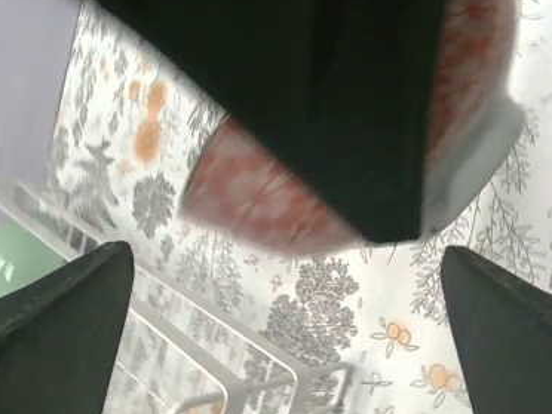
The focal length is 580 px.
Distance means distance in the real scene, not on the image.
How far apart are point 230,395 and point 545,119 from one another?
21.4 centimetres

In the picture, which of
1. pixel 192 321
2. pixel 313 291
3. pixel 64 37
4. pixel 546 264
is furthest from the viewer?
pixel 64 37

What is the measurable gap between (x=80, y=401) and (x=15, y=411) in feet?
0.091

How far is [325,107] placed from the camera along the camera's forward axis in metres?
0.106

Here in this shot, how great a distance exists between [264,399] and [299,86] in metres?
0.350

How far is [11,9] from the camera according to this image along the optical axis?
0.626 m

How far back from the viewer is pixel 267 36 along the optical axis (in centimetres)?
9.6

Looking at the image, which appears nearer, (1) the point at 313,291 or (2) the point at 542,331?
(2) the point at 542,331

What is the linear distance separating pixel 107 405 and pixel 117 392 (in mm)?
22

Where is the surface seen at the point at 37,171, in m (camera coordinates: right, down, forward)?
(-0.280, -0.042, 0.689)

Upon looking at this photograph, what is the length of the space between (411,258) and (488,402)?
0.767 ft

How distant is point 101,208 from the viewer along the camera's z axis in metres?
0.576

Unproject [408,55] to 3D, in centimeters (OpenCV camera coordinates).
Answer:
(2.3, -2.6, 10.0)

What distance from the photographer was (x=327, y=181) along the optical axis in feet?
0.376

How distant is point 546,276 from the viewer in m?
0.294

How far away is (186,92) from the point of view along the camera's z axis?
0.503 meters

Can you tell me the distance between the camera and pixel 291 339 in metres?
0.403

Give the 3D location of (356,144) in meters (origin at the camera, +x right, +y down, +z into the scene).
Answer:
(0.016, -0.012, 0.111)

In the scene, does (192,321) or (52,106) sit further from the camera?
(52,106)

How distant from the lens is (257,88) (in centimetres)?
10.1

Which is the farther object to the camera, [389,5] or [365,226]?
[365,226]

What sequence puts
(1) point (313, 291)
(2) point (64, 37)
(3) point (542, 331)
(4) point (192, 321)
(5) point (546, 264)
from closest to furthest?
(3) point (542, 331) → (5) point (546, 264) → (1) point (313, 291) → (4) point (192, 321) → (2) point (64, 37)

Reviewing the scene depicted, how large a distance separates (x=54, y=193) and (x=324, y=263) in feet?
1.250
